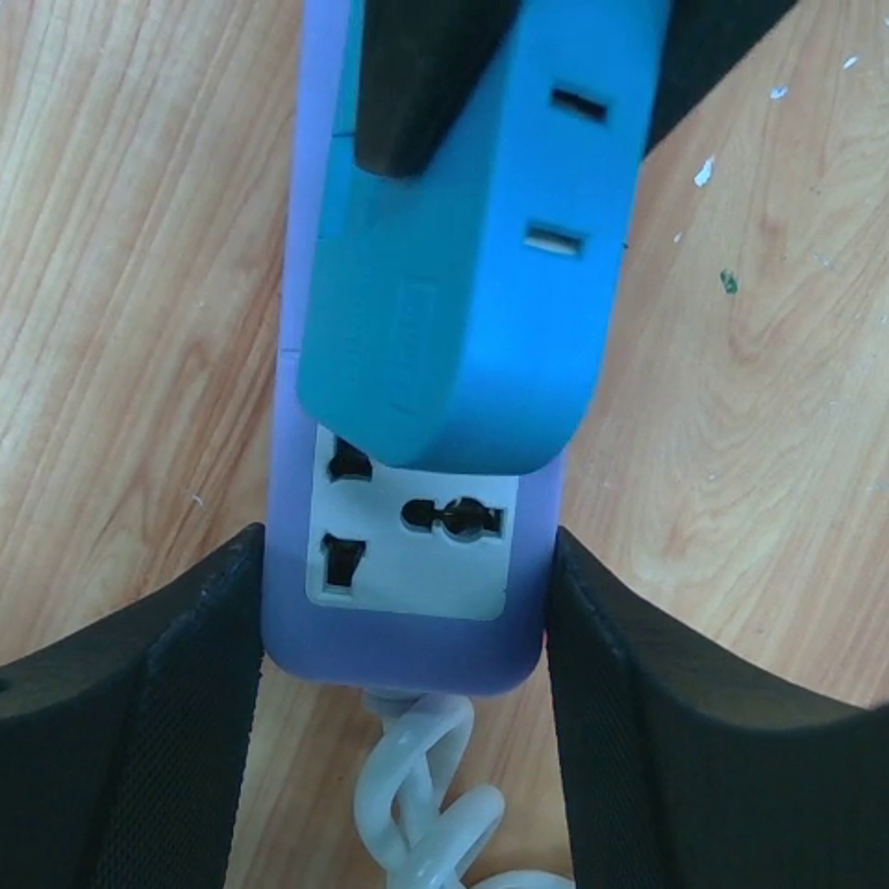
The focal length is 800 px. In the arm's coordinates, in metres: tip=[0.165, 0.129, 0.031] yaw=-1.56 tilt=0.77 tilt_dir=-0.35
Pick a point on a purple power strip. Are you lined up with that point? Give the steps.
Purple power strip: pixel (371, 649)
Going straight down, the gripper lands at: (405, 544)
Error right in the image ≈ -0.011 m
Error up in the image ≈ -0.012 m
Image right, in the arm's axes = (cos(yaw), sin(yaw)) = (cos(-1.56), sin(-1.56)) = (0.011, -1.000)
Image up, in the arm's axes = (-sin(yaw), cos(yaw)) = (1.000, 0.011)
Move = error right × image right + error up × image up = -0.011 × (0.011, -1.000) + (-0.012) × (1.000, 0.011) = (-0.012, 0.011) m
Target = tip + move = (0.165, 0.129) + (-0.012, 0.011) = (0.153, 0.140) m
Distance to move = √((-0.012)² + 0.011²) = 0.016 m
Lined up (within 0.02 m)? 0.016 < 0.02, so yes
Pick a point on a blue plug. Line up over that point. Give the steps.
Blue plug: pixel (469, 254)
Going straight down, the gripper lands at: (405, 544)
Error right in the image ≈ -0.013 m (measured in the arm's xy plane; from this camera angle, the point appears right of the landing spot)
Error up in the image ≈ 0.048 m
Image right, in the arm's axes = (cos(yaw), sin(yaw)) = (cos(-1.56), sin(-1.56)) = (0.011, -1.000)
Image up, in the arm's axes = (-sin(yaw), cos(yaw)) = (1.000, 0.011)
Move = error right × image right + error up × image up = -0.013 × (0.011, -1.000) + 0.048 × (1.000, 0.011) = (0.048, 0.014) m
Target = tip + move = (0.165, 0.129) + (0.048, 0.014) = (0.213, 0.143) m
Distance to move = √(0.048² + 0.014²) = 0.050 m
Already lined up (within 0.02 m)? 0.050 ≥ 0.02, so no
